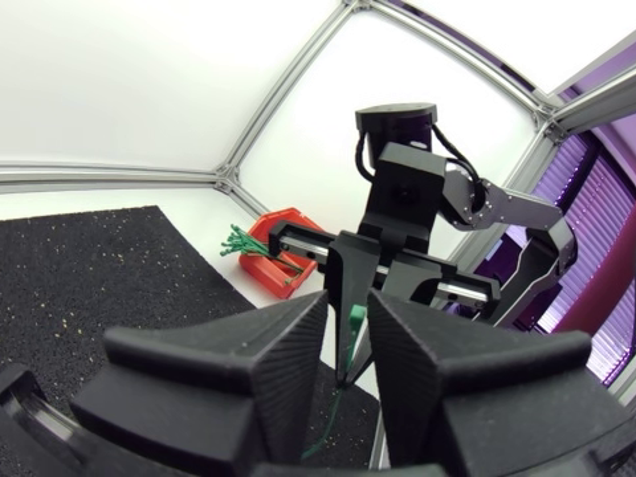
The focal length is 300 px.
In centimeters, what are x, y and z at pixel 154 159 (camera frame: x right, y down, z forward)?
(-40.6, -18.4, 64.3)

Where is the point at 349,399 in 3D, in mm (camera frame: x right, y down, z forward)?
(46, 271, 451)

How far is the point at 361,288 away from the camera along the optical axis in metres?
0.16

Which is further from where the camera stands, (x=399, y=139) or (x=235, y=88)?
(x=235, y=88)

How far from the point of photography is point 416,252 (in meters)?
0.18

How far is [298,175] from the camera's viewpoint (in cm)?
88.2

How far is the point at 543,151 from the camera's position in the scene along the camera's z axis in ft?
2.06

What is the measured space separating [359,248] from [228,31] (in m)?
0.62

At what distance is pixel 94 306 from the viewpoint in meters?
0.29

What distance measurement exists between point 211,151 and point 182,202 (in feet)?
0.69

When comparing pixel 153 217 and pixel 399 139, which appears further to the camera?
pixel 153 217

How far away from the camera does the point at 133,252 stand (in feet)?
1.39

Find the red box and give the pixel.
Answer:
[282, 259]

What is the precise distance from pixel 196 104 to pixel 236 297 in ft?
1.53

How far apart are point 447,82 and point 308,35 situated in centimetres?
44.0

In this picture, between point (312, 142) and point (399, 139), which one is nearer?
point (399, 139)

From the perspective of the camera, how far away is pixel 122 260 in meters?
0.39

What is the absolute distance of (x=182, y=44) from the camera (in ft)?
1.53
